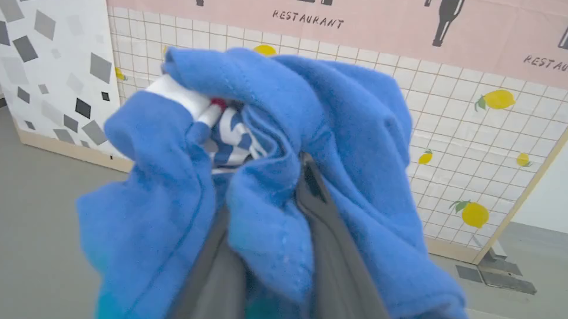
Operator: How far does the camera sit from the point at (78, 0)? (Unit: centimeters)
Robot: 74.3cm
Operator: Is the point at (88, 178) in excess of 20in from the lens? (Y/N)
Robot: Y
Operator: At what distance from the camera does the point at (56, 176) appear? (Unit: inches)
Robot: 41.0in
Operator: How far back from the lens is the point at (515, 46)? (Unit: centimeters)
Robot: 63.7cm
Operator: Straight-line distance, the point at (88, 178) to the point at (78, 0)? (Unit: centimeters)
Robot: 63.7cm
